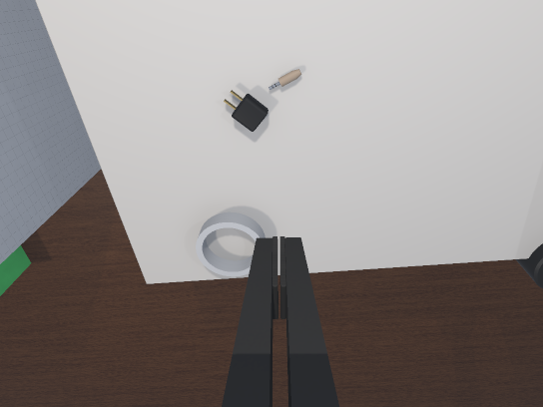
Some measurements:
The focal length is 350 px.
As the crow flies, the plug located at (286, 79) to the spot at pixel (353, 147) is 11.6 cm.
The plug located at (286, 79) has a depth from the camera of 37.1 cm.
Between the spot at pixel (418, 325) and the charger located at (249, 111), the distance is 156.1 cm.
Along the camera's viewing axis, the charger located at (249, 111) is 38.1 cm out.
Seen from the camera, the spot at pixel (418, 325) lies at a depth of 161.3 cm.
